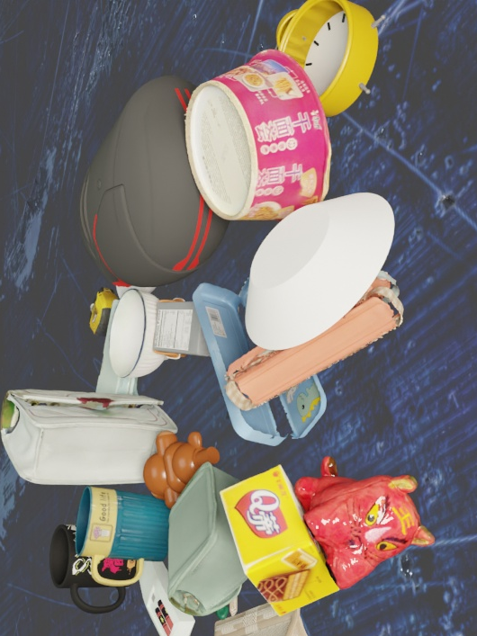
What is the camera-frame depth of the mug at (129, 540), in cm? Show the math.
Edges: (122, 491), (122, 586)
Real size across the view ≈ 11.6 cm
Size in pixels = 586 - 491 = 95 px
Focal length ≈ 830 px
Depth = focal length × real size / size in pixels = 830 × 11.6 / 95 = 101.3 cm
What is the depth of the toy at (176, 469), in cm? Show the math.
Edges: (146, 487), (200, 434)
Real size across the view ≈ 8.9 cm
Size in pixels = √((200 - 146)² + (487 - 434)²) = 76 px
Depth = focal length × real size / size in pixels = 830 × 8.9 / 76 = 97.2 cm
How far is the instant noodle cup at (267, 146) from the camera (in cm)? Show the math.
Edges: (263, 50), (263, 220)
Real size across the view ≈ 17.1 cm
Size in pixels = 220 - 50 = 170 px
Depth = focal length × real size / size in pixels = 830 × 17.1 / 170 = 83.5 cm
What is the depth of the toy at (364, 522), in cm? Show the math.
Edges: (325, 456), (379, 564)
Real size across the view ≈ 10.0 cm
Size in pixels = √((379 - 325)² + (564 - 456)²) = 121 px
Depth = focal length × real size / size in pixels = 830 × 10.0 / 121 = 68.6 cm
